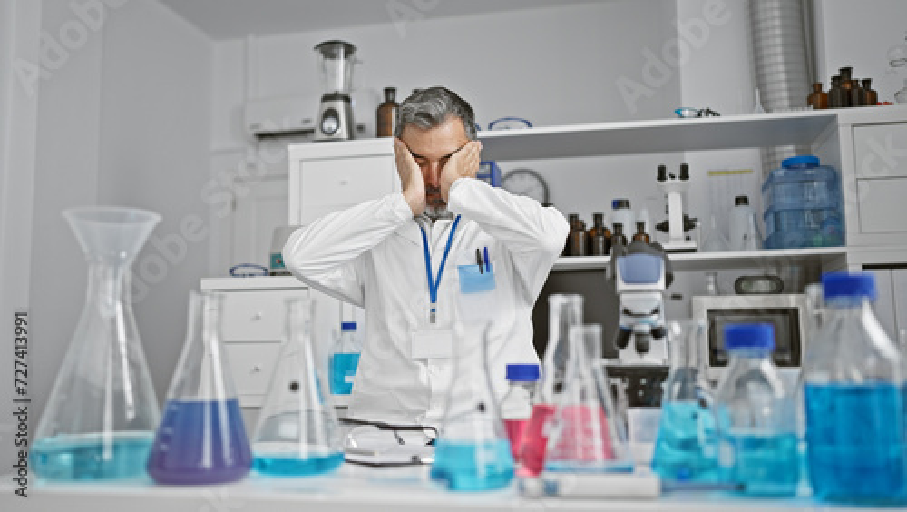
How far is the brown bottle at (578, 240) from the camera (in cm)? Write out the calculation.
Edges: (577, 219), (578, 256)
Physical size: about 13.7 cm
Size in pixels = sqrt((578 - 577)^2 + (256 - 219)^2) = 37 px
Focal length: about 730 px
Depth = focal length * physical size / size in pixels = 730 * 13.7 / 37 = 270.3 cm
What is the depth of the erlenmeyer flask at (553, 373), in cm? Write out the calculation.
Edges: (568, 293), (534, 475)
Physical size: about 19.4 cm
Size in pixels = sqrt((568 - 534)^2 + (475 - 293)^2) = 185 px
Depth = focal length * physical size / size in pixels = 730 * 19.4 / 185 = 76.6 cm
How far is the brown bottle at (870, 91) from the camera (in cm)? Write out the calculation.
Edges: (867, 78), (872, 105)
Physical size: about 9.7 cm
Size in pixels = sqrt((872 - 867)^2 + (105 - 78)^2) = 27 px
Depth = focal length * physical size / size in pixels = 730 * 9.7 / 27 = 262.3 cm
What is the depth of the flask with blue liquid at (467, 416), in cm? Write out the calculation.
Edges: (473, 321), (472, 491)
Physical size: about 16.4 cm
Size in pixels = sqrt((473 - 472)^2 + (491 - 321)^2) = 170 px
Depth = focal length * physical size / size in pixels = 730 * 16.4 / 170 = 70.4 cm
